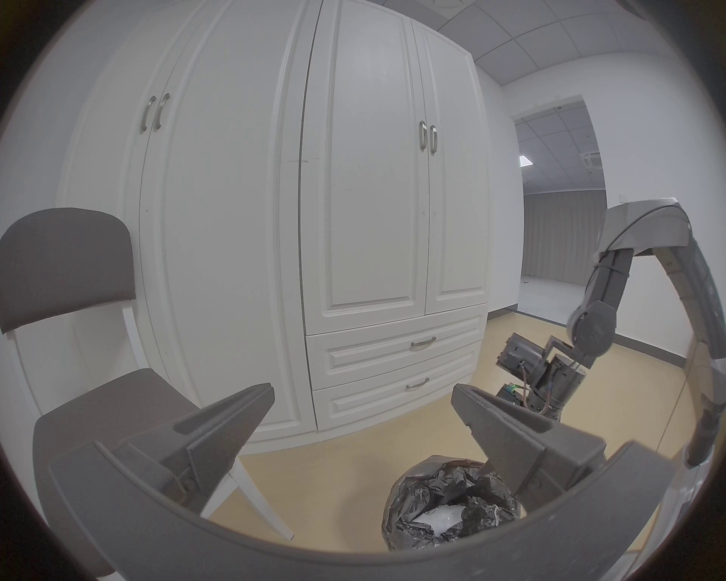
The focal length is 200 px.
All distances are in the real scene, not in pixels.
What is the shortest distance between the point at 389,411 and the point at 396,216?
0.713 metres

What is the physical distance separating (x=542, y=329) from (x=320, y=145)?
2.284 metres

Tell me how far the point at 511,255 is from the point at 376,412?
2.096 meters

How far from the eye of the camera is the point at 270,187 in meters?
0.396

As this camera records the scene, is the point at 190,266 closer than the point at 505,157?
Yes

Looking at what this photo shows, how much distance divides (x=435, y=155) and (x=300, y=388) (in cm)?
85.9

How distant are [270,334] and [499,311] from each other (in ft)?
7.397

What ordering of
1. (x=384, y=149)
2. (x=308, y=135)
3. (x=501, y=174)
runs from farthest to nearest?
(x=501, y=174), (x=384, y=149), (x=308, y=135)

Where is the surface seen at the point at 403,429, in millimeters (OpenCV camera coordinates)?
(158, 544, 661)

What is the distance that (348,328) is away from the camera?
0.547 metres

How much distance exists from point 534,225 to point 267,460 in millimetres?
7577

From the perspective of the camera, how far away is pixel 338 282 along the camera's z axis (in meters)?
0.511

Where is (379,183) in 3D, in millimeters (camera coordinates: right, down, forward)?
(47, -298, 501)

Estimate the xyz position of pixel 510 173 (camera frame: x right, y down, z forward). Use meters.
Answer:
(1.607, -1.282, 1.610)

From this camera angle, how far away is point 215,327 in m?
0.402

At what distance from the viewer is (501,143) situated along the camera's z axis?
4.934 feet

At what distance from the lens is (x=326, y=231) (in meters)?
0.472

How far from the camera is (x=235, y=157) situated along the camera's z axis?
34.5 centimetres

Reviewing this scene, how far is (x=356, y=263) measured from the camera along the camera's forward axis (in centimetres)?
52.0

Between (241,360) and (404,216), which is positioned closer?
(241,360)

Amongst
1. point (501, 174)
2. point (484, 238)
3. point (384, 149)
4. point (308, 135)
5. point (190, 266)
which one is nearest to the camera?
point (190, 266)

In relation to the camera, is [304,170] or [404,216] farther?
[404,216]

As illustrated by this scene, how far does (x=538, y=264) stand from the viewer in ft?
15.571
